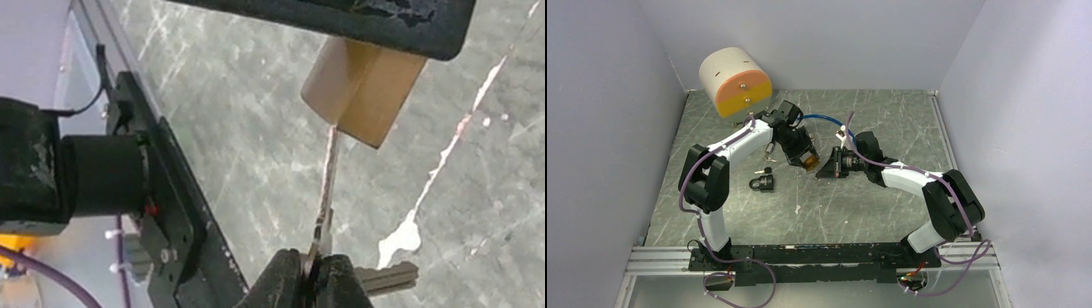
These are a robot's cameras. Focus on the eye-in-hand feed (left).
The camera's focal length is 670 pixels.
Prompt: What's the length of the vector from point column 293, row 55 to point column 394, row 130 (centimetres)? Leave out the unit.
Response: 9.5

Prompt: distance camera point column 293, row 55
I need it in centimetres. Leave out the unit.
Response: 36.6

Prompt: Point column 292, row 225 and point column 140, row 177: which one is nearer to the camera?
Response: point column 292, row 225

Prompt: Check which of point column 459, row 41 and point column 503, row 212 is farther from the camera.
Response: point column 503, row 212

Prompt: Compare point column 394, row 130 with point column 195, row 257: which one is closer to the camera?
Response: point column 394, row 130

Prompt: How much is the distance from point column 195, row 257 to point column 140, row 177 (centimetres)? Leave out the unit.
Response: 8.6

